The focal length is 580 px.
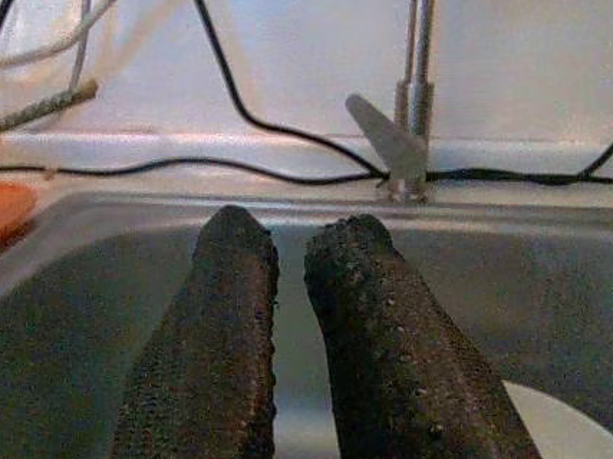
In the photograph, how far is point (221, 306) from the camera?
72 millimetres

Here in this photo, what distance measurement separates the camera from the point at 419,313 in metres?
0.074

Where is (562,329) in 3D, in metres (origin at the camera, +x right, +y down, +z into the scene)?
(0.172, 0.067, 0.411)

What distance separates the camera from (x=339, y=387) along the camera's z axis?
0.079m

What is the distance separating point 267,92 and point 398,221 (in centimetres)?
15.3

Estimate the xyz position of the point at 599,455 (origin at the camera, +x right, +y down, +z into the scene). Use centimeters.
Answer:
(17.2, 13.3, 36.4)

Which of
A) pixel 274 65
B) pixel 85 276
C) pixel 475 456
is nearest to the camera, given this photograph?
pixel 475 456

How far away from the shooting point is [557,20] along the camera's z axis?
1.446 feet

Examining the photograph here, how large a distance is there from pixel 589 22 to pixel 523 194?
0.450 feet

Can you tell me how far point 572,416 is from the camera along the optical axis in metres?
0.384

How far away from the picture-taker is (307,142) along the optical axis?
465mm

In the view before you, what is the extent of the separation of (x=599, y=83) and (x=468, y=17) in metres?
0.115

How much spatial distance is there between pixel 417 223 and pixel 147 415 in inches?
14.10

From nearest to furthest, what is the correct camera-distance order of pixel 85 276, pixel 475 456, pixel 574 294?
pixel 475 456, pixel 85 276, pixel 574 294

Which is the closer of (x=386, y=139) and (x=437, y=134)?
(x=386, y=139)

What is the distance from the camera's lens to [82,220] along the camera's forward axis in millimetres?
386

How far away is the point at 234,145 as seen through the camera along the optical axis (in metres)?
0.472

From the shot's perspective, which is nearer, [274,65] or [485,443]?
[485,443]

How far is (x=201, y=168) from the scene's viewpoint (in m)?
0.474

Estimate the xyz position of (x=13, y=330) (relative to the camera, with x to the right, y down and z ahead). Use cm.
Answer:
(-15.3, 5.3, 29.2)

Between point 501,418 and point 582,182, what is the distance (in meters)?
0.452

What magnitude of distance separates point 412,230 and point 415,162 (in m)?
0.046

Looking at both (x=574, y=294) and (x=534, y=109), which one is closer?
(x=574, y=294)
